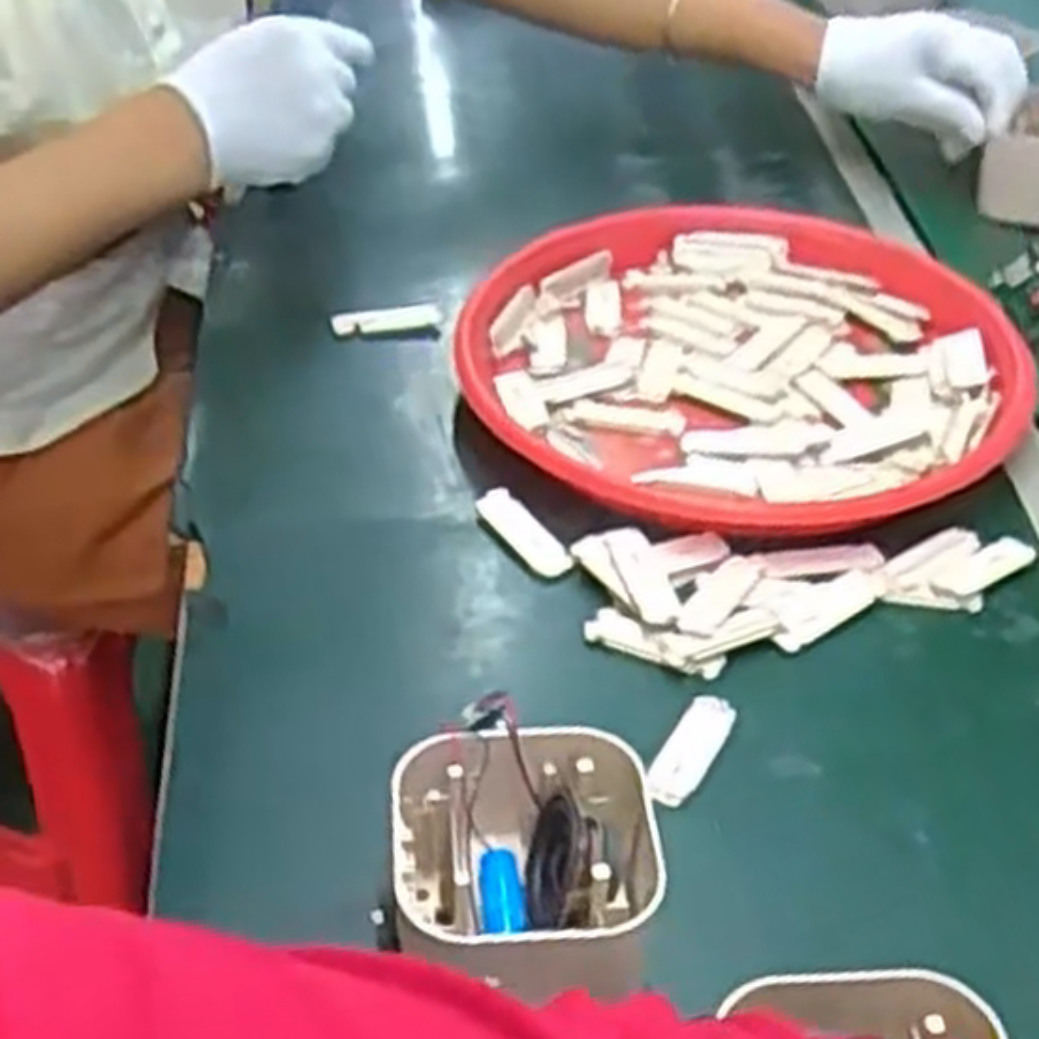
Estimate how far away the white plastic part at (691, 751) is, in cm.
59.3
